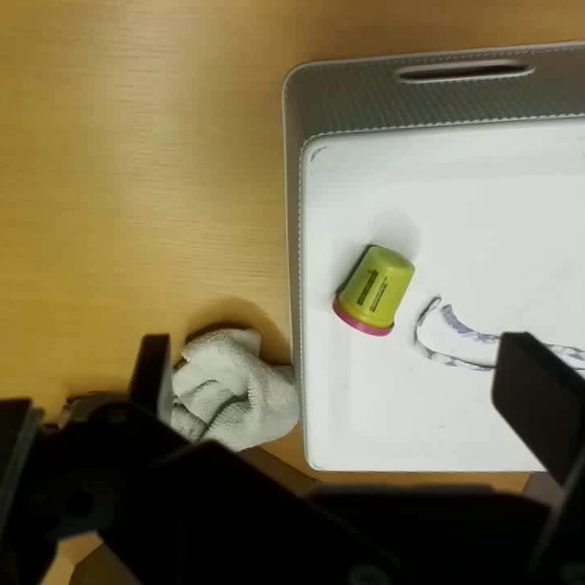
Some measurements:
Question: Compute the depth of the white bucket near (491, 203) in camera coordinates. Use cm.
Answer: Approximately 43.8 centimetres.

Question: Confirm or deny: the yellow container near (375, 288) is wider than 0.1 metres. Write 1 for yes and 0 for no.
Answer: 0

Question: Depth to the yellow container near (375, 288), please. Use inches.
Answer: I'd say 17.8 inches.

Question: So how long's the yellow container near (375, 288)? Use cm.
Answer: Best guess, 6.6 centimetres.

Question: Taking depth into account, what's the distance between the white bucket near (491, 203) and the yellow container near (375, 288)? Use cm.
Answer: Estimated: 10.4 centimetres.

